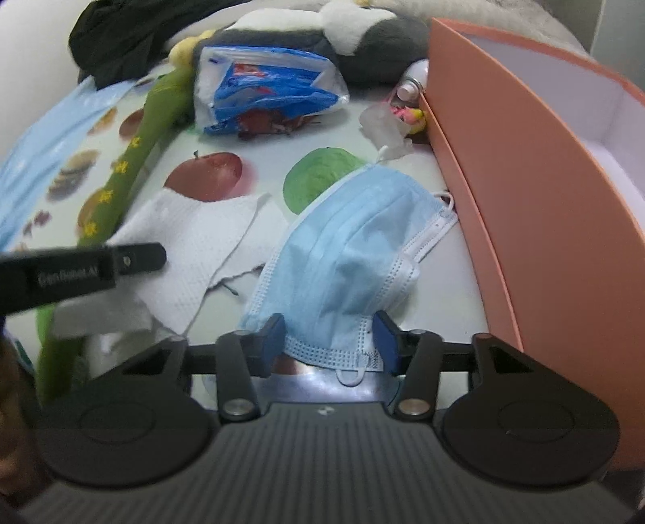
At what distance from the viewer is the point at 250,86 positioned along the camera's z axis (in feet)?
0.793

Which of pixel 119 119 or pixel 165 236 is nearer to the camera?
pixel 165 236

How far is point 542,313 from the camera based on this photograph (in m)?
0.110

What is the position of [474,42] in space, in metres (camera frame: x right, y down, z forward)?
(0.145, -0.203, 0.217)

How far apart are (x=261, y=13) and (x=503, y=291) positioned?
1.262 ft

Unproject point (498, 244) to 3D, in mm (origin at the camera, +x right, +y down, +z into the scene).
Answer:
(100, -3, 156)

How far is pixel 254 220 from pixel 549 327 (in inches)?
7.82

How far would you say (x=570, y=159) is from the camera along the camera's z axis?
0.284ft

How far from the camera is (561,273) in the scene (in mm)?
97

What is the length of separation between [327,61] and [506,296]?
0.882 feet

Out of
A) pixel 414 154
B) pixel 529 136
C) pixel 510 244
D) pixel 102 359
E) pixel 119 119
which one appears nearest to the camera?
pixel 529 136

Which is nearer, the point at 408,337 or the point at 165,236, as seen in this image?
the point at 408,337

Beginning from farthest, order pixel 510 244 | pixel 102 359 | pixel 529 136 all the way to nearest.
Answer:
pixel 102 359 > pixel 510 244 > pixel 529 136

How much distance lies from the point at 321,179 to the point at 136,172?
7.31 inches

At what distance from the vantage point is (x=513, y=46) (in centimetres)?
21.2

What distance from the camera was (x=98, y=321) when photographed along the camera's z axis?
0.447 ft

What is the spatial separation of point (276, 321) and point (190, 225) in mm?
126

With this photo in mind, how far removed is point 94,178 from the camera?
0.927ft

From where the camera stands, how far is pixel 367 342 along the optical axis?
0.479ft

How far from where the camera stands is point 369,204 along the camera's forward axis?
160 millimetres

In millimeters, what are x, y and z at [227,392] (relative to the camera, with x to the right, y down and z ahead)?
(-23, 33, 60)

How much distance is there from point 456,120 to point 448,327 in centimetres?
15.5

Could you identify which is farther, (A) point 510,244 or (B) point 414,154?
(B) point 414,154
